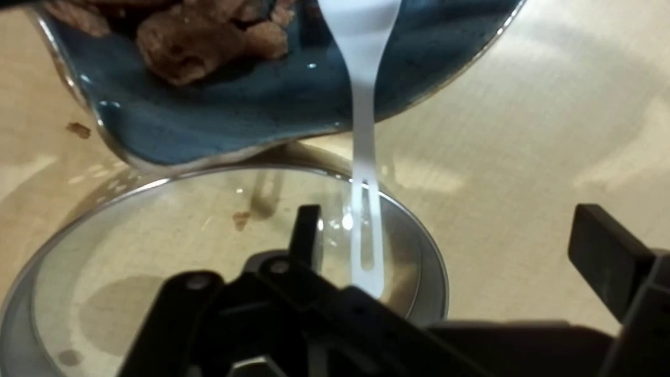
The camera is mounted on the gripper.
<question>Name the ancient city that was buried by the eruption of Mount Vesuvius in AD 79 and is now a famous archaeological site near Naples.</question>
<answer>The city is Pompeii, though nearby Herculaneum was buried as well.</answer>
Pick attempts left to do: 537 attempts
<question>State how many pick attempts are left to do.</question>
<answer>There are 537 pick attempts left to do.</answer>
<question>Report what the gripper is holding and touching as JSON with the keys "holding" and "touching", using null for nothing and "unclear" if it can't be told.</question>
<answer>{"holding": null, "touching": "unclear"}</answer>
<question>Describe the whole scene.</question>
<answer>A blue dish with brown chunks on it sits on a pale tabletop, with a white utensil resting across its edge. Next to it is a round, clear object with a metallic rim, and the utensil's slotted handle extends over it. Black gripper parts fill the lower part of the view.</answer>
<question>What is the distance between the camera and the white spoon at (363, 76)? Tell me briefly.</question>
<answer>Somewhere near 169 mm.</answer>
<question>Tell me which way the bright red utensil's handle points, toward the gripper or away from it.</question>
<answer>The utensil is white, not bright red, and its handle points toward the gripper.</answer>
